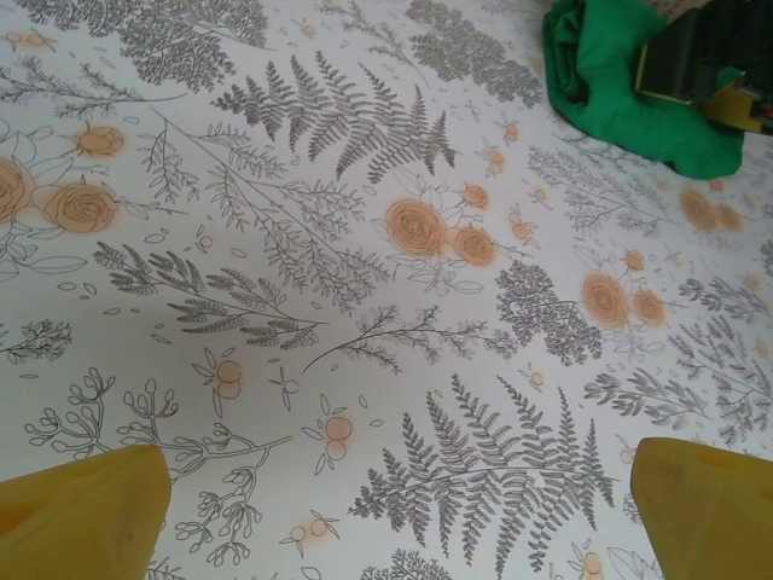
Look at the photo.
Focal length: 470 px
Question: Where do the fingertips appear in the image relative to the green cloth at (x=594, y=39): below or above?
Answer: below

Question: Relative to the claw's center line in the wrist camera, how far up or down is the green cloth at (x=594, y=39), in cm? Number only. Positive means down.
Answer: -9.0

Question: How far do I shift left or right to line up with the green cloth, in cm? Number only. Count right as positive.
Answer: +15.6

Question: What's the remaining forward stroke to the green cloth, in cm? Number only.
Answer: 34.4

